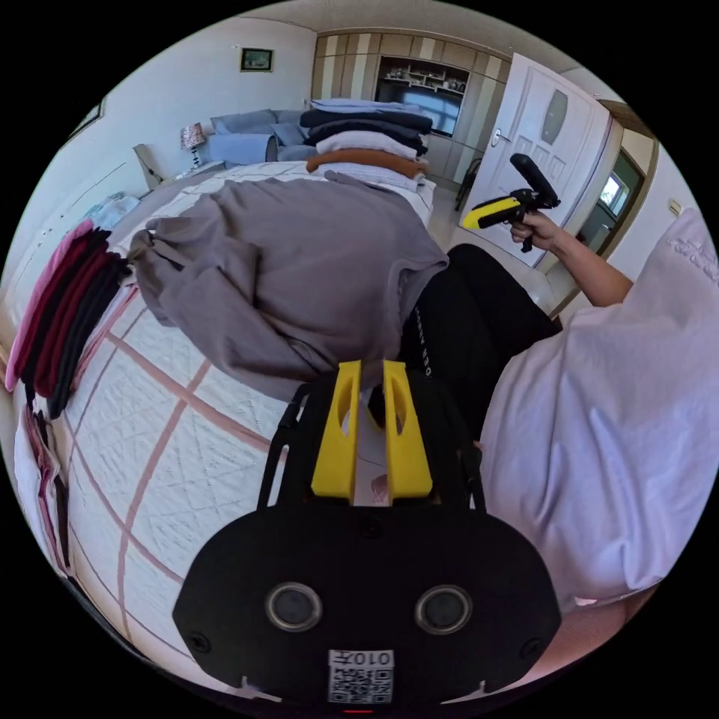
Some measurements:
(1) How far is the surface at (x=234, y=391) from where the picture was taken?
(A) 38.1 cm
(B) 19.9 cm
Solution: (B) 19.9 cm
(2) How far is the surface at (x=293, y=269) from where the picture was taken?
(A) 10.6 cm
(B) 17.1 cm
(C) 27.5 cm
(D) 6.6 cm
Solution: (C) 27.5 cm
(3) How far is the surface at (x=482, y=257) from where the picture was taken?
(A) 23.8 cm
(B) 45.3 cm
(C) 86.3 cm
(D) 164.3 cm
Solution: (B) 45.3 cm
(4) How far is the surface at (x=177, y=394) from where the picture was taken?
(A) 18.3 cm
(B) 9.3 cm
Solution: (A) 18.3 cm
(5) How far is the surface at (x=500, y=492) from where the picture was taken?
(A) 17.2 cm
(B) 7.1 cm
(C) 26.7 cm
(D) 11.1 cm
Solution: (A) 17.2 cm
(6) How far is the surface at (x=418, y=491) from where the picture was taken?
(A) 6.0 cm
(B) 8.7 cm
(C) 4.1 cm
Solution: (A) 6.0 cm
